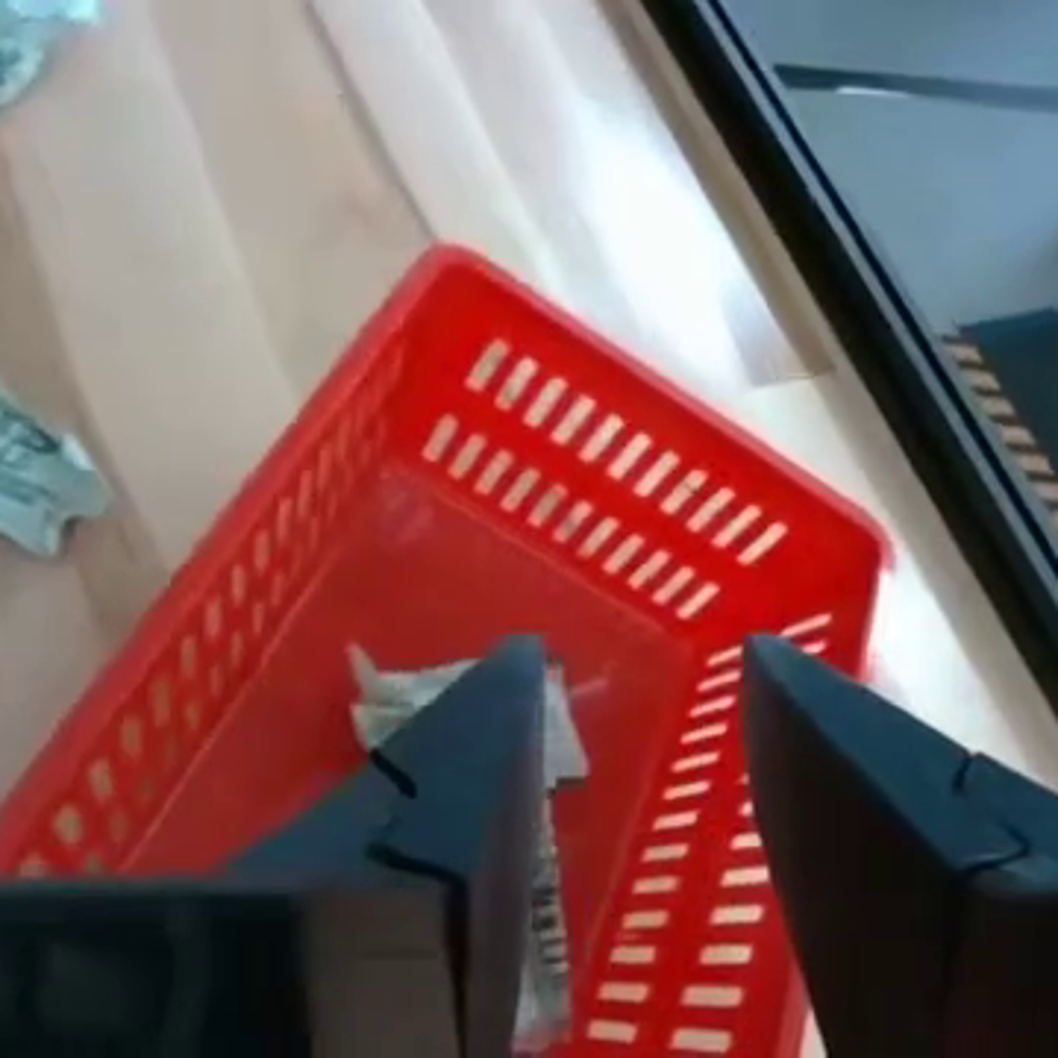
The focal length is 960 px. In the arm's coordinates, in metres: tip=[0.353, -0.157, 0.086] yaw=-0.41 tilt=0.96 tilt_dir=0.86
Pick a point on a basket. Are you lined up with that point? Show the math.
Basket: at (518, 504)
Spot straight below the gripper: (435, 857)
Error right in the image ~ 0.011 m
Error up in the image ~ 0.078 m
Image right, in the arm's axes = (cos(yaw), sin(yaw)) = (cos(-0.41), sin(-0.41)) = (0.917, -0.399)
Image up, in the arm's axes = (-sin(yaw), cos(yaw)) = (0.399, 0.917)
Move = error right * image right + error up * image up = 0.011 * (0.917, -0.399) + 0.078 * (0.399, 0.917) = (0.041, 0.067) m
Goal = tip + move = (0.353, -0.157) + (0.041, 0.067) = (0.394, -0.090) m
Length of the move = sqrt(0.041**2 + 0.067**2) = 0.079 m
Lined up (within 0.02 m)? 0.079 >= 0.02, so no
